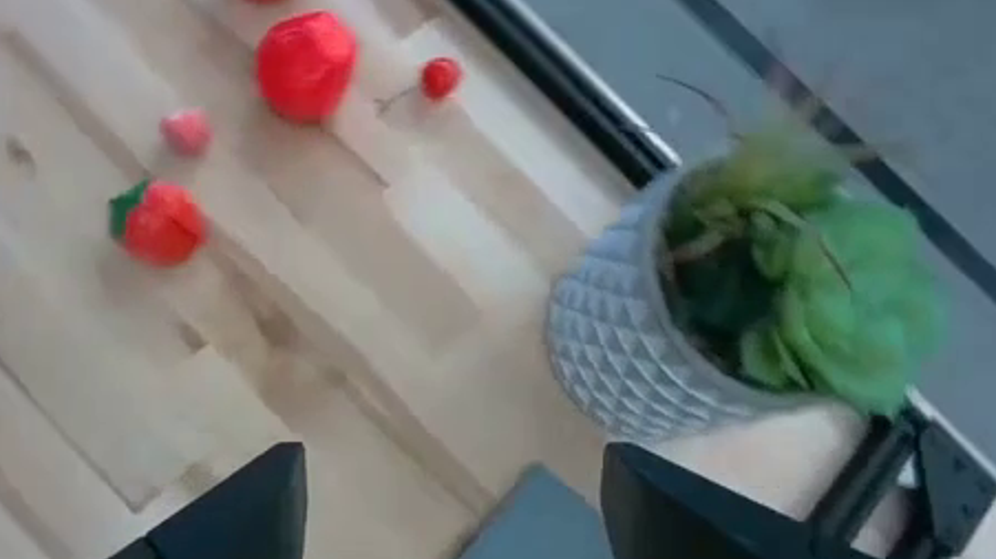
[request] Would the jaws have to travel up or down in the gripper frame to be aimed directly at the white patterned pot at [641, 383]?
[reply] Down.
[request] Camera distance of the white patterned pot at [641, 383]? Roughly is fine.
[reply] 35 centimeters.
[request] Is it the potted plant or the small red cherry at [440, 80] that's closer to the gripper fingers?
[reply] The potted plant.
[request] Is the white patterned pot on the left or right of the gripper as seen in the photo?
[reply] Right.
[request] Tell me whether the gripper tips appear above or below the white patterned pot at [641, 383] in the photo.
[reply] Below.
